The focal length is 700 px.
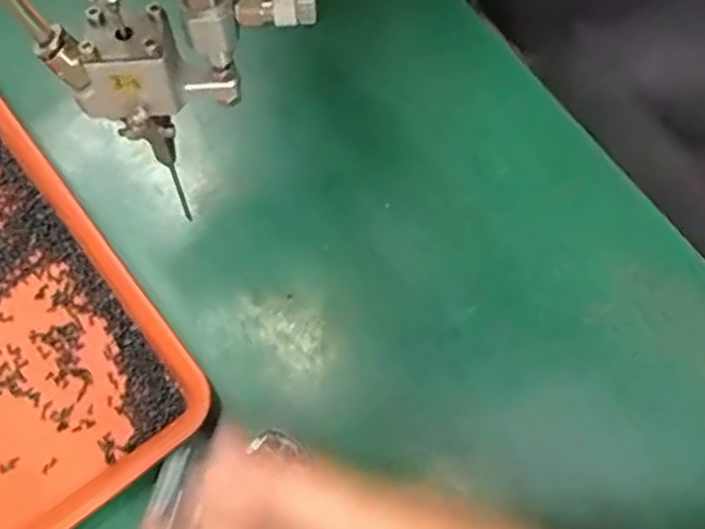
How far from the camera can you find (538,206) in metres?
0.319

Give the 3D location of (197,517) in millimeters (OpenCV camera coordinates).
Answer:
(-43, 71, 192)

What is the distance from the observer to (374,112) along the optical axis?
1.097ft

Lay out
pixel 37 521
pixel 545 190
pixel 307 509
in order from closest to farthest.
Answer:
1. pixel 307 509
2. pixel 37 521
3. pixel 545 190

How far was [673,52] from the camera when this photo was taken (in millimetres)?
295

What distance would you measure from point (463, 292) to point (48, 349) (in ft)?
0.595

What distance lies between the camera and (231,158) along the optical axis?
0.327m

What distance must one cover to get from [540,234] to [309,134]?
4.51 inches

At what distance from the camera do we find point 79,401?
0.286 metres

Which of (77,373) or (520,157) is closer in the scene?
(77,373)

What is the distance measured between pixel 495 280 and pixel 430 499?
14.0cm

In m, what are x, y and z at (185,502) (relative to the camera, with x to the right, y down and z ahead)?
(-0.049, 0.070, 0.202)

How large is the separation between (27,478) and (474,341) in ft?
0.642

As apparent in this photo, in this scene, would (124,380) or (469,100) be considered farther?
(469,100)

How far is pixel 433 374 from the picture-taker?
30.4cm

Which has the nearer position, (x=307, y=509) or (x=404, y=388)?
(x=307, y=509)

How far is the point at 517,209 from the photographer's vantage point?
320 millimetres

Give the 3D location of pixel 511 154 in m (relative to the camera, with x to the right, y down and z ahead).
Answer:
(0.071, -0.049, 0.325)

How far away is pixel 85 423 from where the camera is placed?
283mm

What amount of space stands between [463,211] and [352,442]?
11.5cm

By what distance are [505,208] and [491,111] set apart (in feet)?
0.148

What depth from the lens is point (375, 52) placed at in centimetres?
33.3

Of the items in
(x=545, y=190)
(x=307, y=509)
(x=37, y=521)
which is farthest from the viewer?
(x=545, y=190)
